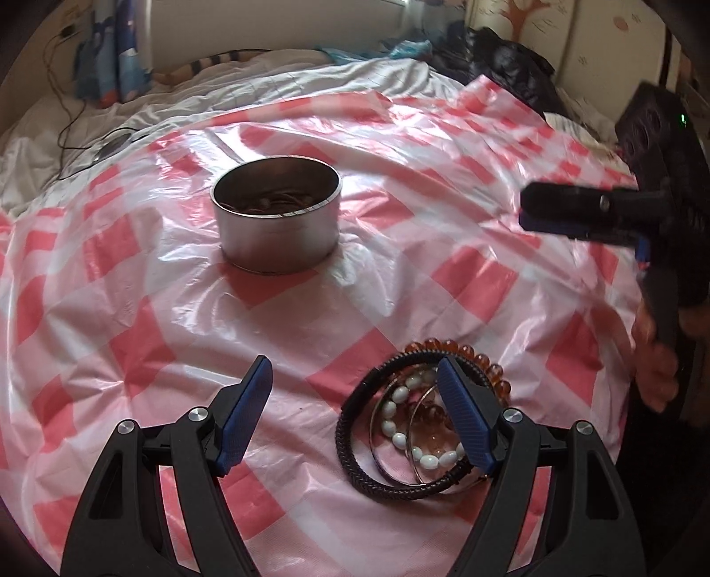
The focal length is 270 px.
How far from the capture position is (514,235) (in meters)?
0.223

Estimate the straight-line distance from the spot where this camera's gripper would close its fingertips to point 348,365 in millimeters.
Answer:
24

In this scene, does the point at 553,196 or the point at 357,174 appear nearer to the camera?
the point at 553,196

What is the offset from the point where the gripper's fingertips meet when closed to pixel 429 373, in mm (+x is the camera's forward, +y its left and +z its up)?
(9, -42, -11)

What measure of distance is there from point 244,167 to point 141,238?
0.109m

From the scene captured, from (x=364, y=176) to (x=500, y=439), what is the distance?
0.266m

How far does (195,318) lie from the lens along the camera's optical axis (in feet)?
0.503

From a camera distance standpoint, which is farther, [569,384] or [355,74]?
[355,74]

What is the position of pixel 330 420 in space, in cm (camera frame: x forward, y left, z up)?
(13.0, 1.1, -6.8)

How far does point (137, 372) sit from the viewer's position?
0.131 m

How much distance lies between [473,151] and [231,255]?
38.1 cm

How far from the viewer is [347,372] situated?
15.0 centimetres

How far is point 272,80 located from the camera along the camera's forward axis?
530 mm

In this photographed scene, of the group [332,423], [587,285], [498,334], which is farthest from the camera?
[587,285]

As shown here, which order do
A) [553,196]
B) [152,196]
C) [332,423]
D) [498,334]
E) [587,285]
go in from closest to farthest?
[553,196]
[332,423]
[498,334]
[587,285]
[152,196]

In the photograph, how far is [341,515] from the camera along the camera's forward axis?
0.090 m

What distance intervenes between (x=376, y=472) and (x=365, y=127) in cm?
46.4

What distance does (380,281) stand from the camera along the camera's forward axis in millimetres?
191

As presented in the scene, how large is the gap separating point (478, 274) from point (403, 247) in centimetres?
6.4

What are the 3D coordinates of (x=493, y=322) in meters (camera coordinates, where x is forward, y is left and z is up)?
(0.172, -0.098, -0.023)

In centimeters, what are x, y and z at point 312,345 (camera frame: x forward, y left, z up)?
(15.7, 2.3, -3.2)

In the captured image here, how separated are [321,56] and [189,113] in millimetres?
593

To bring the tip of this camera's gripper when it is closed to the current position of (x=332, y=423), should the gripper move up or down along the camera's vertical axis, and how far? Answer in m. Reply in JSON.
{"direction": "down", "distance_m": 0.034}

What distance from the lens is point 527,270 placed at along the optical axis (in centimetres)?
19.6

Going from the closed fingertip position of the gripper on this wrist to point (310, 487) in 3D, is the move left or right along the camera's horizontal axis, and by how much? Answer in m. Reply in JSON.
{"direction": "left", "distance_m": 0.019}

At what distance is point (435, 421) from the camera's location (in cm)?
12.7
